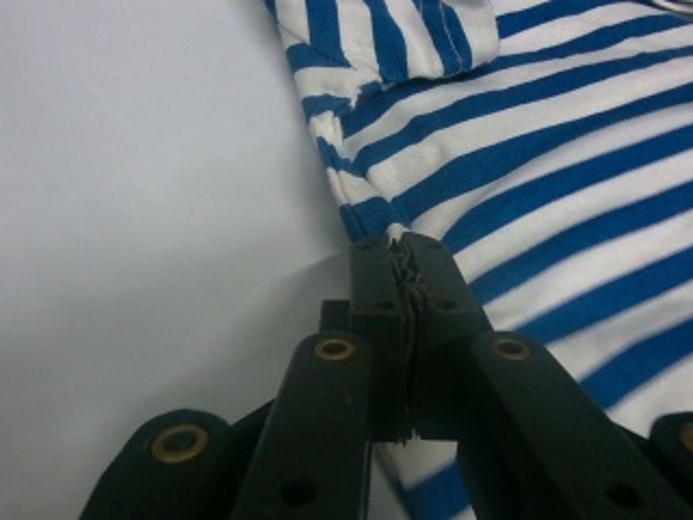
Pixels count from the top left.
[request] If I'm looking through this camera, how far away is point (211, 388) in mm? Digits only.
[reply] 115
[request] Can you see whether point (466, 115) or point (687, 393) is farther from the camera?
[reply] point (466, 115)
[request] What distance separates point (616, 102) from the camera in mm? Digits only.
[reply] 159
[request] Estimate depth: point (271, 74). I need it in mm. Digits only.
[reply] 159
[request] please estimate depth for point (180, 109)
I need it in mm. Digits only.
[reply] 147
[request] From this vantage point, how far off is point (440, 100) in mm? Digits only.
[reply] 143
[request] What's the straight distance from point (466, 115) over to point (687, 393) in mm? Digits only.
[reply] 93
